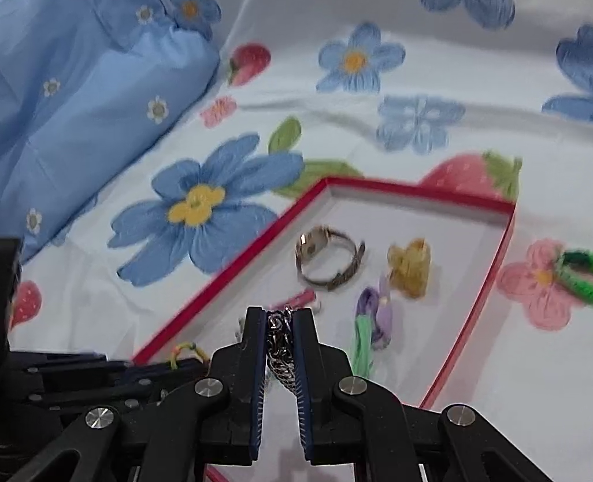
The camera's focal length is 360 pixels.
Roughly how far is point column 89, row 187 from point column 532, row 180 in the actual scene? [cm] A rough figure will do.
Somewhere around 66 cm.
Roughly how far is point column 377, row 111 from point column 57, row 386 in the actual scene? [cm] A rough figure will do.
Somewhere around 43 cm.
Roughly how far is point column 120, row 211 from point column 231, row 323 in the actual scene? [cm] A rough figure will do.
Somewhere around 32 cm.
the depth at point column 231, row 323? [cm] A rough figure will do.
Close to 30 cm.
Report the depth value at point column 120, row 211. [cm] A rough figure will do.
Somewhere near 50 cm.
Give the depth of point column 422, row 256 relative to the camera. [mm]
The camera is 255 mm from point column 422, row 256.
